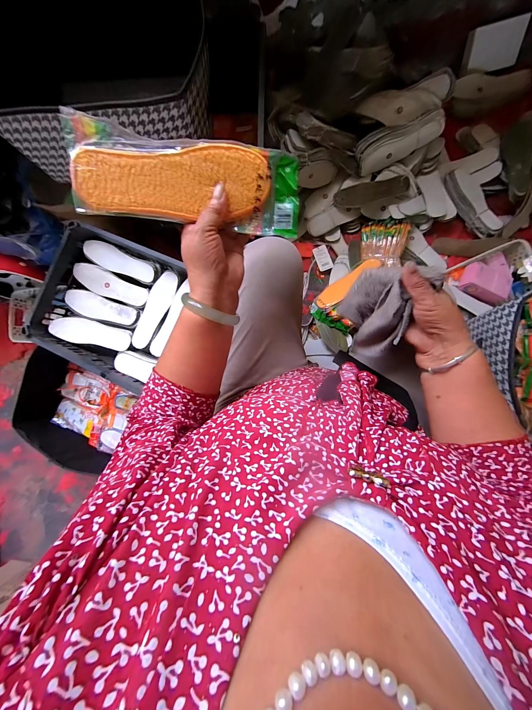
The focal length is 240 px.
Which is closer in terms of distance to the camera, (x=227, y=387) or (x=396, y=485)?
(x=396, y=485)

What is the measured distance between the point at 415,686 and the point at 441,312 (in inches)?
11.68

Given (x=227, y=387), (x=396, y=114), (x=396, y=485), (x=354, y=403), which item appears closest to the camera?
(x=396, y=485)

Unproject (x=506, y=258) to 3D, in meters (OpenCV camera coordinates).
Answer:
(0.719, -0.287, 0.721)

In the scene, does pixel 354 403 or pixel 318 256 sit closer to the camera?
pixel 354 403

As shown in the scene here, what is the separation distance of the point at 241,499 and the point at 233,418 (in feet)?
0.284

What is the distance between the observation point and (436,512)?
0.174 m

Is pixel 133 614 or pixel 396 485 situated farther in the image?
pixel 396 485

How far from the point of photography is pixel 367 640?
0.118 metres

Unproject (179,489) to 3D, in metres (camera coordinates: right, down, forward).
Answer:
(-0.066, 0.103, 0.184)

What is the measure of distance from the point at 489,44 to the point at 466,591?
1402 millimetres

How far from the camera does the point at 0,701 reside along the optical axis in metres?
0.105

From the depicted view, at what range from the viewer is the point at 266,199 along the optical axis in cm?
28.2

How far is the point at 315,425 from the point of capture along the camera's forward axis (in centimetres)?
23.4

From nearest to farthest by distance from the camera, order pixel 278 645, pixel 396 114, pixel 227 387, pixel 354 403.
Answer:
pixel 278 645
pixel 354 403
pixel 227 387
pixel 396 114

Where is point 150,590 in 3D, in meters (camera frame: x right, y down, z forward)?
(-0.064, 0.131, 0.135)

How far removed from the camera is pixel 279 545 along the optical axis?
150 mm

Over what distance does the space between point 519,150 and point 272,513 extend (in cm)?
114.3

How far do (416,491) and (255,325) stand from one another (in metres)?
0.301

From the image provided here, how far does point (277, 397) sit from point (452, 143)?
3.674 feet

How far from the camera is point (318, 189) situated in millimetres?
802

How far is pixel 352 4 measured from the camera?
2.133 ft

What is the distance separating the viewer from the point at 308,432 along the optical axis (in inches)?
8.93
